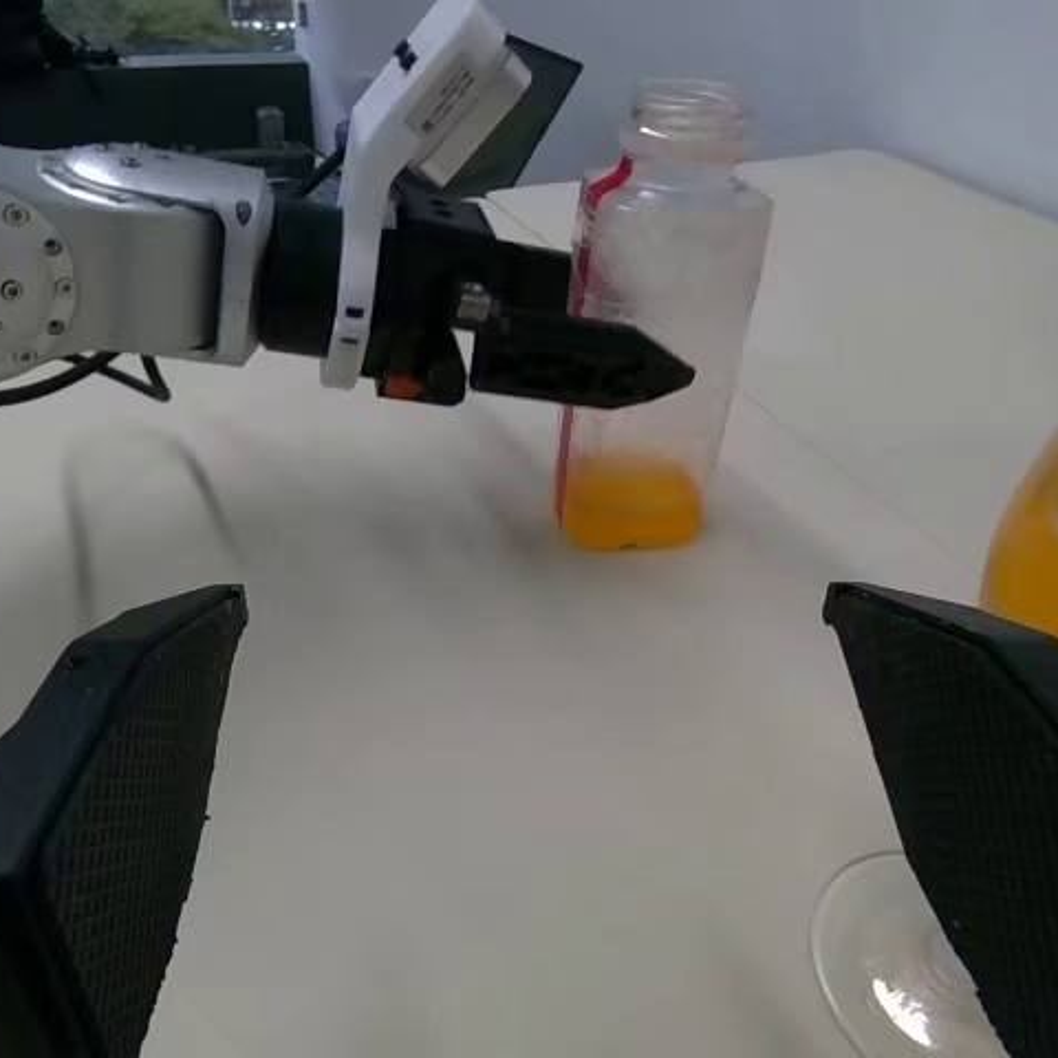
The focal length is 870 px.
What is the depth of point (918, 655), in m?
0.08
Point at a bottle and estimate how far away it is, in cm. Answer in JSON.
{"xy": [655, 265], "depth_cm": 26.9}
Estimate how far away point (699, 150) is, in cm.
25.5
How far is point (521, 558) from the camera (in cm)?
32.9
